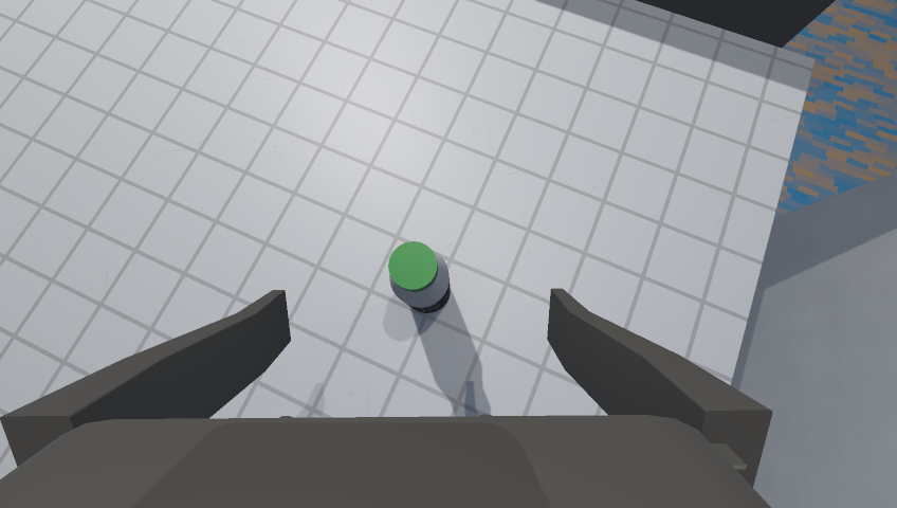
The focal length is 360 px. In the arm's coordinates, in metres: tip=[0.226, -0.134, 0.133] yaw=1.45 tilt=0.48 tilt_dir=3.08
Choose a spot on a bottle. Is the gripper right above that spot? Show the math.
Bottle: pixel (418, 275)
Where the gripper would land: (439, 327)
Gap right in the image ≈ -0.008 m
Gap up in the image ≈ 0.028 m
Image right, in the arm's axes = (cos(yaw), sin(yaw)) = (cos(1.45), sin(1.45)) = (0.121, 0.993)
Image up, in the arm's axes = (-sin(yaw), cos(yaw)) = (-0.993, 0.121)
Move = gap right * image right + gap up * image up = -0.008 * (0.121, 0.993) + 0.028 * (-0.993, 0.121) = (-0.029, -0.005) m
Target = tip + move = (0.226, -0.134) + (-0.029, -0.005) = (0.197, -0.139) m
Length of the move = sqrt((-0.029)^2 + (-0.005)^2) = 0.029 m
Lined up (within 0.02 m)? 0.029 >= 0.02, so no
